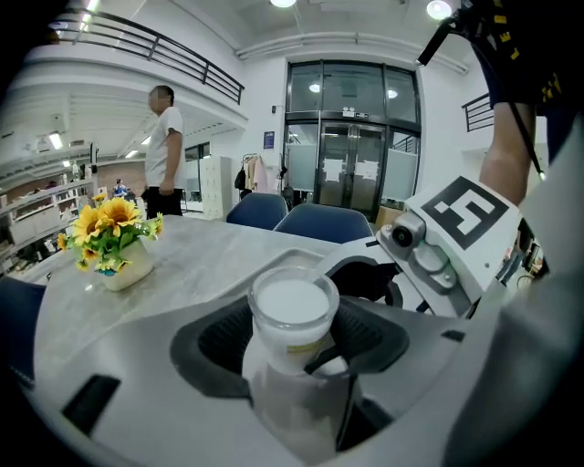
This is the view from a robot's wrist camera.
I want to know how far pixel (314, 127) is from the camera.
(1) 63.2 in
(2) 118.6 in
(2)

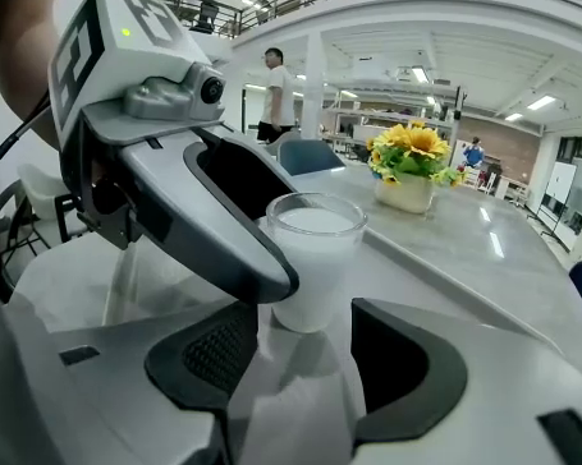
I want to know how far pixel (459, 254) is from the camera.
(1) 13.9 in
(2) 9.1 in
(2)

